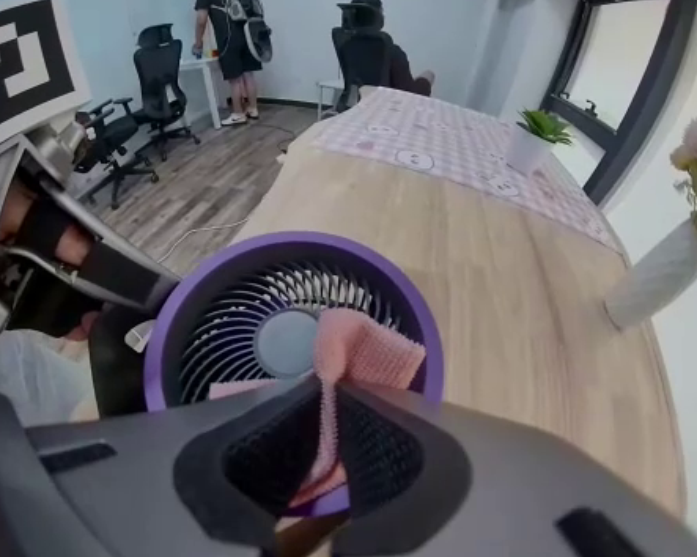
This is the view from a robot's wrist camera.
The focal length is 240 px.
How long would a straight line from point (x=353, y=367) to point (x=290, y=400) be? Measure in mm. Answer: 37mm
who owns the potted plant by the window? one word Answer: Unknown
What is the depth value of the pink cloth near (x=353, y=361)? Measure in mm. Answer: 112mm
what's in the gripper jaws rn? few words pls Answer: a pink textured cloth
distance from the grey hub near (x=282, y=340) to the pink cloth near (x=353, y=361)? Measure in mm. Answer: 37mm
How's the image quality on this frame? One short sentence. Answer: It's brightly lit but a bit soft, with wide-angle distortion.
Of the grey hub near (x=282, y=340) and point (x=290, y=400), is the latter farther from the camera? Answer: No
